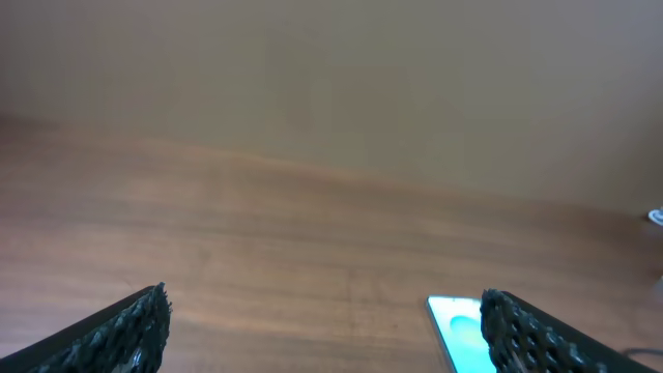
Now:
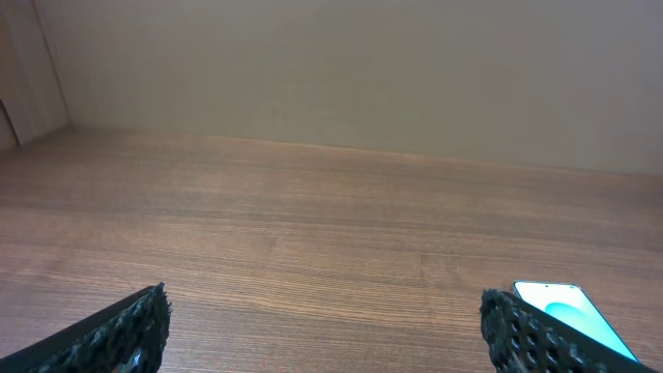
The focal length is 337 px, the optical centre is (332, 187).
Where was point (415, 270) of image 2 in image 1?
[342, 286]
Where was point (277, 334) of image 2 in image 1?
[206, 349]
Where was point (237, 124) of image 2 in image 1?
[176, 128]
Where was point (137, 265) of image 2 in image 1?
[57, 278]
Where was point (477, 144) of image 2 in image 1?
[407, 165]
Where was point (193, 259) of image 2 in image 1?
[121, 272]
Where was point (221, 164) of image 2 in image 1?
[156, 169]
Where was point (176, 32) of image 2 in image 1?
[115, 27]
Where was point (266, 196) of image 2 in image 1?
[203, 206]
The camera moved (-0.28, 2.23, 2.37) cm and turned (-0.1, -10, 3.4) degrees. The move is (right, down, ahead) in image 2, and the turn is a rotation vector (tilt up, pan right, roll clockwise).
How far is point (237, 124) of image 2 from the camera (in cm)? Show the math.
Match in image 1: (176, 128)
Lens distortion: small
Without the rotation = (176, 128) rotated by (0.1, 10, -3.4) degrees = (240, 138)
Shift in y = 138 − 124 = 14 px
Pixels from centre = 138 − 187 = -49 px
Depth = (focal length × move down − pixels from centre × move ahead) ÷ shift = (337 × 2.23 − (-49) × 2.37) ÷ 14 = (751.51 − (-116.13)) ÷ 14 = 867.64 ÷ 14 = 62.0 cm
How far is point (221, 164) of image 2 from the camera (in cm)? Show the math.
Match in image 1: (156, 169)
Lens distortion: small
Without the rotation = (156, 169) rotated by (0.1, 10, -3.4) degrees = (225, 178)
Shift in y = 178 − 164 = 14 px
Pixels from centre = 178 − 187 = -9 px
Depth = (focal length × move down − pixels from centre × move ahead) ÷ shift = (337 × 2.23 − (-9) × 2.37) ÷ 14 = (751.51 − (-21.33)) ÷ 14 = 772.84 ÷ 14 = 55.2 cm
